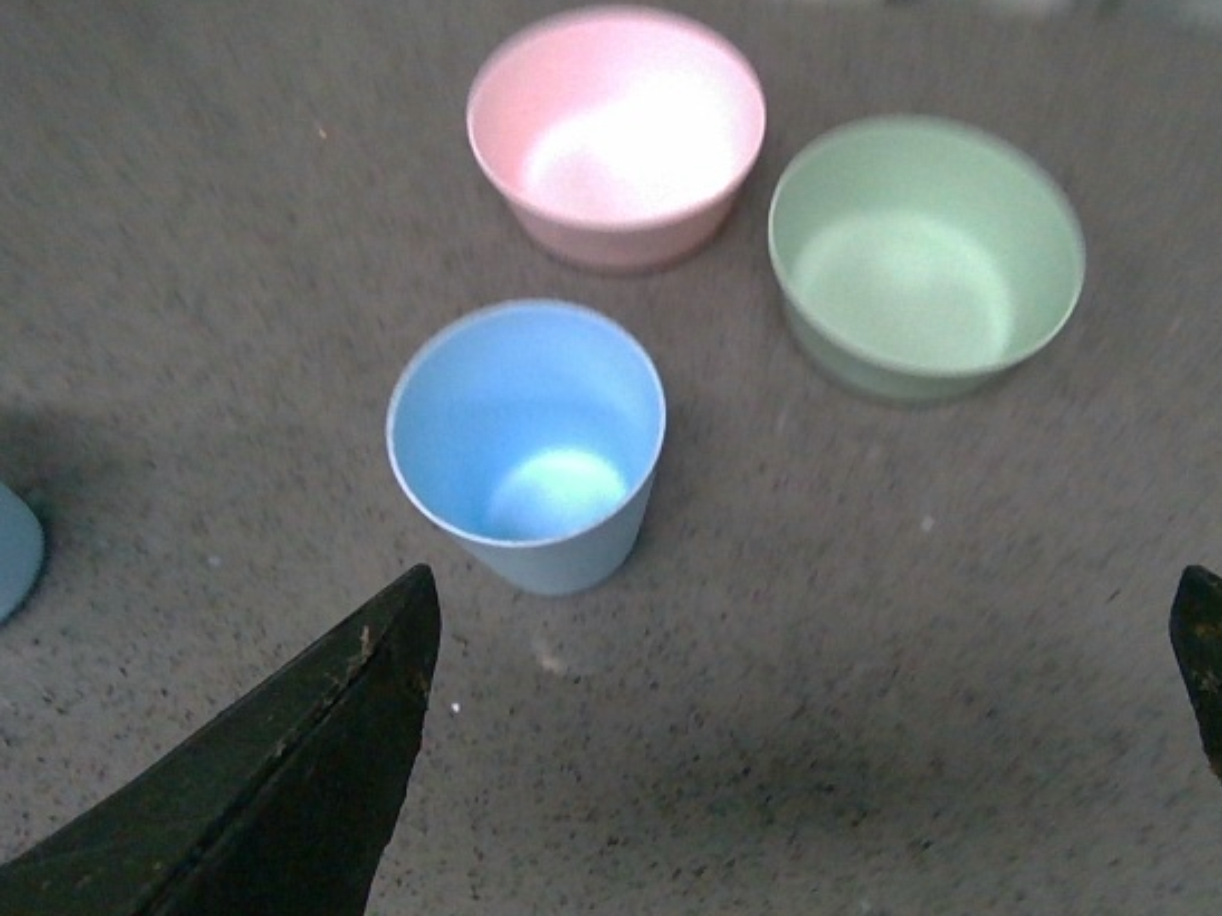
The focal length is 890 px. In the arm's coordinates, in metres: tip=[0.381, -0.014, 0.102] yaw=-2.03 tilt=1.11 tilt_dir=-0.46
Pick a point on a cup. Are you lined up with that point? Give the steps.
Cup: pixel (528, 407)
Where the gripper would land if lowered vertically: (730, 834)
Gap right in the image ~ -0.069 m
Gap up in the image ~ 0.123 m
Image right, in the arm's axes = (cos(yaw), sin(yaw)) = (cos(-2.03), sin(-2.03)) = (-0.443, -0.896)
Image up, in the arm's axes = (-sin(yaw), cos(yaw)) = (0.896, -0.443)
Move = gap right * image right + gap up * image up = -0.069 * (-0.443, -0.896) + 0.123 * (0.896, -0.443) = (0.141, 0.007) m
Goal = tip + move = (0.381, -0.014) + (0.141, 0.007) = (0.522, -0.007) m
Length of the move = sqrt(0.141**2 + 0.007**2) = 0.141 m
Lined up (within 0.02 m)? 0.141 >= 0.02, so no
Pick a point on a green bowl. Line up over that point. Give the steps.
Green bowl: pixel (925, 246)
Where the gripper would land if lowered vertically: (730, 834)
Gap right in the image ~ 0.083 m
Gap up in the image ~ 0.226 m
Image right, in the arm's axes = (cos(yaw), sin(yaw)) = (cos(-2.03), sin(-2.03)) = (-0.443, -0.896)
Image up, in the arm's axes = (-sin(yaw), cos(yaw)) = (0.896, -0.443)
Move = gap right * image right + gap up * image up = 0.083 * (-0.443, -0.896) + 0.226 * (0.896, -0.443) = (0.166, -0.174) m
Goal = tip + move = (0.381, -0.014) + (0.166, -0.174) = (0.547, -0.188) m
Length of the move = sqrt(0.166**2 + (-0.174)**2) = 0.240 m
Lined up before the move (within 0.02 m)? 0.240 >= 0.02, so no
